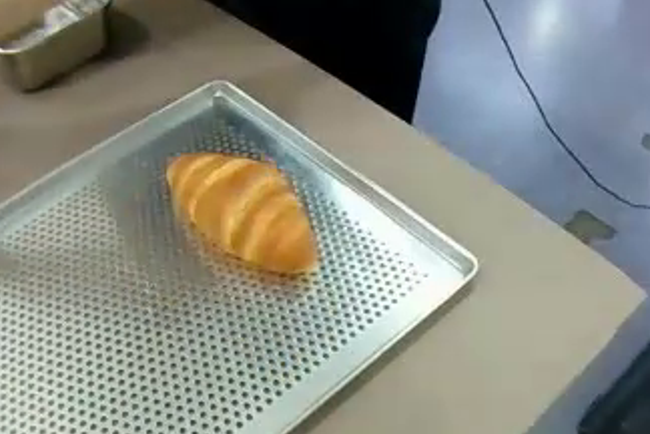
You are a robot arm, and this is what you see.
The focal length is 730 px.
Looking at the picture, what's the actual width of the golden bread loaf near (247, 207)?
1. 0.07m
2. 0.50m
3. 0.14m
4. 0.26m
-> 1
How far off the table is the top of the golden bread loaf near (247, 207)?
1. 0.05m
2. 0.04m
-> 1
